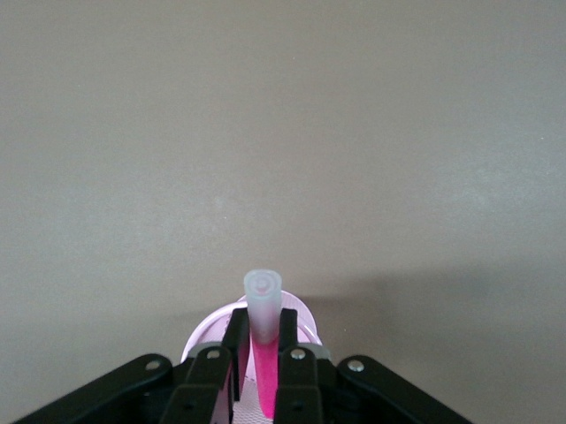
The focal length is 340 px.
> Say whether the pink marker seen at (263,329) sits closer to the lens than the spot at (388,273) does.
yes
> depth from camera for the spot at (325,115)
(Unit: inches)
I'd estimate 12.4 in.
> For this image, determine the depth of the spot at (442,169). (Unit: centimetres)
Approximately 30.5 cm.
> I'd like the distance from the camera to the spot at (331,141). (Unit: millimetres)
It's 313 mm away.
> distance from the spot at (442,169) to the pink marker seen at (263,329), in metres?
My estimate is 0.234 m.
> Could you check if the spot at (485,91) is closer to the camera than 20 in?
yes
